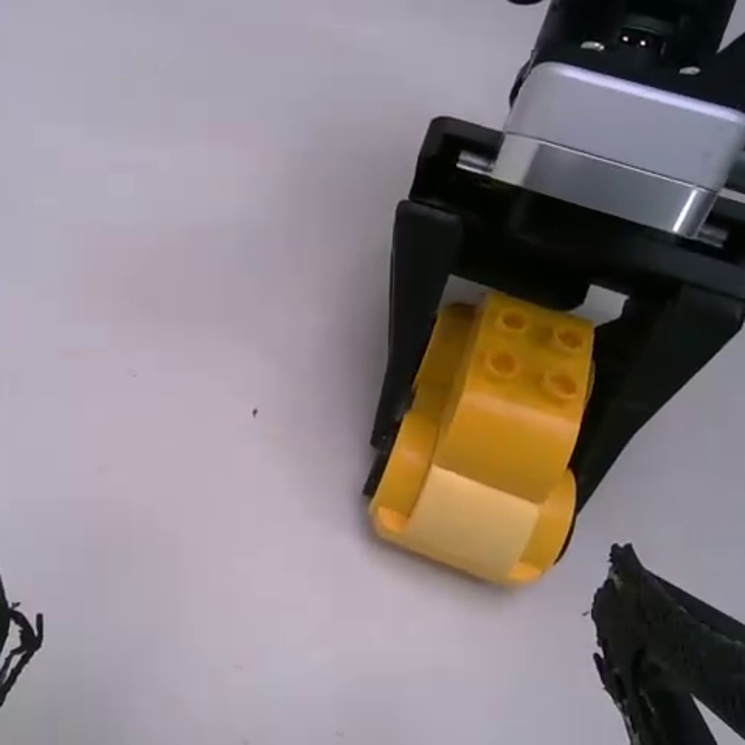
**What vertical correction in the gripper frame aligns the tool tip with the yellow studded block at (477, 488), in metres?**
It's 0.030 m down.

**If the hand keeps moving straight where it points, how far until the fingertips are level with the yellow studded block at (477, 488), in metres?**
That'd be 0.069 m.

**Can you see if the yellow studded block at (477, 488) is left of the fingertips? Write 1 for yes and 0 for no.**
0

